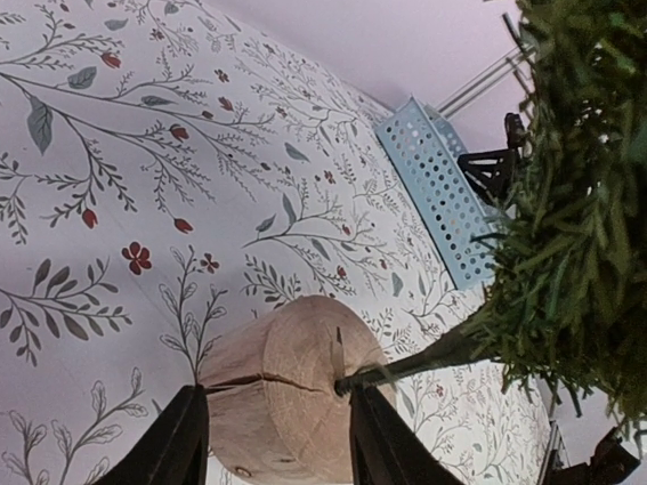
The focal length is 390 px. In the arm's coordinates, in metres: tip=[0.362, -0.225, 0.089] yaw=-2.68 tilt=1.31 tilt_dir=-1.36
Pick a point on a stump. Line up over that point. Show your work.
Stump: pixel (280, 422)
Going straight down, the gripper lands at: (144, 432)
Offset right in the image: about 0.034 m
Offset up in the image: about 0.005 m
Image right, in the arm's axes = (cos(yaw), sin(yaw)) = (cos(-2.68), sin(-2.68)) = (-0.895, -0.445)
Image up, in the arm's axes = (-sin(yaw), cos(yaw)) = (0.445, -0.895)
Move = offset right * image right + offset up * image up = 0.034 * (-0.895, -0.445) + 0.005 * (0.445, -0.895) = (-0.028, -0.020) m
New position = tip + move = (0.362, -0.225) + (-0.028, -0.020) = (0.334, -0.245) m
Distance to move = sqrt((-0.028)^2 + (-0.020)^2) = 0.034 m
Lined up before moving (within 0.02 m)? 0.034 >= 0.02, so no
